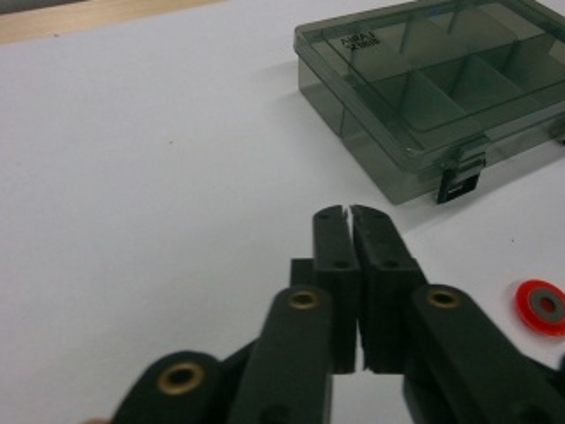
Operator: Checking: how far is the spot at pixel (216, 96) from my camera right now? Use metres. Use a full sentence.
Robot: The spot at pixel (216, 96) is at a depth of 0.282 metres.
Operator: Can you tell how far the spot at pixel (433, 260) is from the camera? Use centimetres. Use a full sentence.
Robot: In this image, the depth of the spot at pixel (433, 260) is roughly 20.0 centimetres.
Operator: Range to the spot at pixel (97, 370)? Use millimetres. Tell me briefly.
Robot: The spot at pixel (97, 370) sits 170 millimetres from the camera.
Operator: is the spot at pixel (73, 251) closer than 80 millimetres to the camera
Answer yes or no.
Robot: no
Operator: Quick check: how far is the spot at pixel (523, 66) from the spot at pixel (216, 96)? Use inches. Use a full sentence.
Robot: Measured in 3D, the distance from the spot at pixel (523, 66) to the spot at pixel (216, 96) is 8.7 inches.
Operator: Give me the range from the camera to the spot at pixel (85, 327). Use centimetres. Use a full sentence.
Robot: The spot at pixel (85, 327) is at a depth of 18.1 centimetres.
